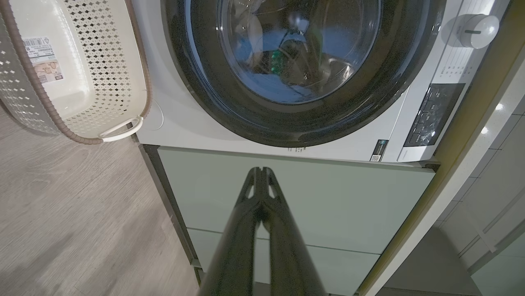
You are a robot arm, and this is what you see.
the white knob vs the dark control panel, which is further away
Reply in plain English.
Of the white knob and the dark control panel, the one with the larger depth is the dark control panel.
longest dimension the dark control panel
Reply in plain English.
From one end to the other, the dark control panel is roughly 14.4 cm.
Distance, the white knob to the door? Reply in plain English.
The segment joining the white knob and the door has a length of 46.1 cm.
